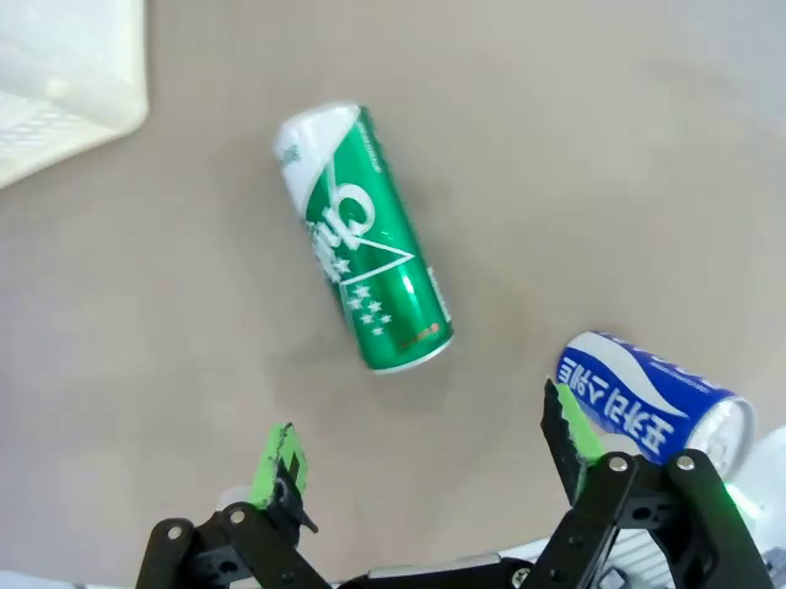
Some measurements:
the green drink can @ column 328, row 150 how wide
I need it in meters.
0.048
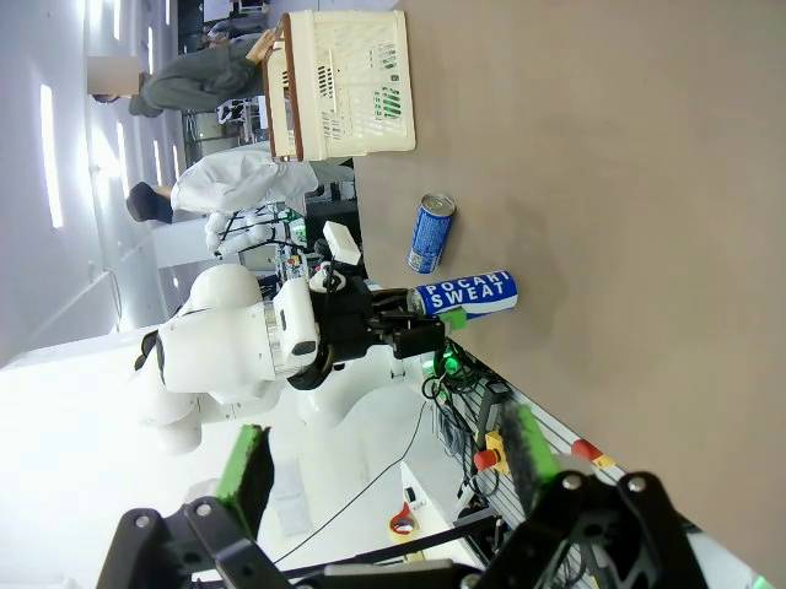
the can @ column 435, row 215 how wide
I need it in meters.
0.051
